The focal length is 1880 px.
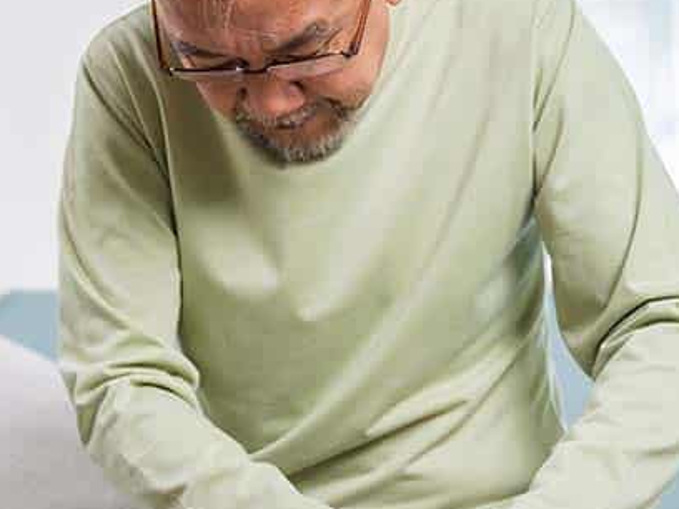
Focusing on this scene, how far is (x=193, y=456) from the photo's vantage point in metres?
1.55

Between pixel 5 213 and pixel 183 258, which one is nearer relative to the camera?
pixel 183 258

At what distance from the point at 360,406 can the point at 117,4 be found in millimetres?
1697

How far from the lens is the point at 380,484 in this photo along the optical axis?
168 cm

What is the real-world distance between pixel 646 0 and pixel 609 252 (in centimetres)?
178

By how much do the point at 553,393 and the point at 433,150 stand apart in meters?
0.27

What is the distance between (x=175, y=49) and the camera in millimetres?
1497

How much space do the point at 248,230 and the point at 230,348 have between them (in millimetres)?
110

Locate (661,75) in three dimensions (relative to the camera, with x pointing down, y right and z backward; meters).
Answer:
(-0.30, 0.54, -3.31)

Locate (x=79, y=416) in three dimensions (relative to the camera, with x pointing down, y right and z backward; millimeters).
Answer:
(146, -233, -1679)

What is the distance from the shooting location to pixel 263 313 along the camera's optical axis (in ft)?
5.60

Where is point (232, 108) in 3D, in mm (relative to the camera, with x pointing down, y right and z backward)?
(-120, -89, -1560)

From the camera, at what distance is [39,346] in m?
2.46

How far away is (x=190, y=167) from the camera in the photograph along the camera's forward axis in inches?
67.6

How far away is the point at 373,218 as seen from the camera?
1698 mm

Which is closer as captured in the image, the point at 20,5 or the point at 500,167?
the point at 500,167

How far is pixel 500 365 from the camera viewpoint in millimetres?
1737

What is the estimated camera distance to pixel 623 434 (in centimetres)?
153

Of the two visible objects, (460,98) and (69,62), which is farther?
(69,62)

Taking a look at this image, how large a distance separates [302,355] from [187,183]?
0.19 meters

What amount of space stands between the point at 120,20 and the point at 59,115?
145 cm
